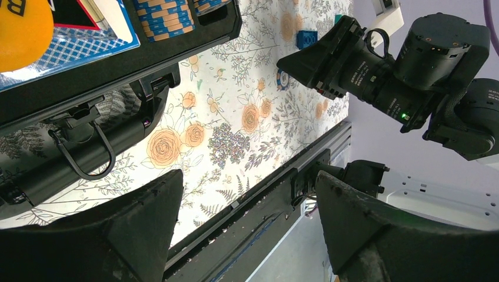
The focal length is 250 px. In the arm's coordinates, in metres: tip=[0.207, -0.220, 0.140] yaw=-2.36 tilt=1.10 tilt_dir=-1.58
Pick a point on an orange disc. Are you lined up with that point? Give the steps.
Orange disc: pixel (26, 22)
Going straight down, the gripper lands at: (128, 147)
Error right in the picture ~ -0.078 m
Error up in the picture ~ 0.076 m
Picture right, in the arm's axes = (cos(yaw), sin(yaw)) = (cos(-2.36), sin(-2.36)) = (-0.710, -0.704)
Picture up, in the arm's axes = (-sin(yaw), cos(yaw)) = (0.704, -0.710)
Move = error right * picture right + error up * picture up = -0.078 * (-0.710, -0.704) + 0.076 * (0.704, -0.710) = (0.109, 0.001) m
Target = tip + move = (0.207, -0.220) + (0.109, 0.001) = (0.316, -0.219) m
Distance to move = sqrt(0.109**2 + 0.001**2) = 0.109 m
Lined up (within 0.02 m)? 0.109 >= 0.02, so no
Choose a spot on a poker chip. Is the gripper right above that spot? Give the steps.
Poker chip: pixel (281, 80)
Going straight down, the gripper lands at: (128, 147)
Error right in the picture ~ 0.269 m
Error up in the picture ~ 0.068 m
Picture right, in the arm's axes = (cos(yaw), sin(yaw)) = (cos(-2.36), sin(-2.36)) = (-0.710, -0.704)
Picture up, in the arm's axes = (-sin(yaw), cos(yaw)) = (0.704, -0.710)
Move = error right * picture right + error up * picture up = 0.269 * (-0.710, -0.704) + 0.068 * (0.704, -0.710) = (-0.143, -0.238) m
Target = tip + move = (0.207, -0.220) + (-0.143, -0.238) = (0.064, -0.458) m
Distance to move = sqrt((-0.143)**2 + (-0.238)**2) = 0.278 m
Lined up (within 0.02 m)? 0.278 >= 0.02, so no
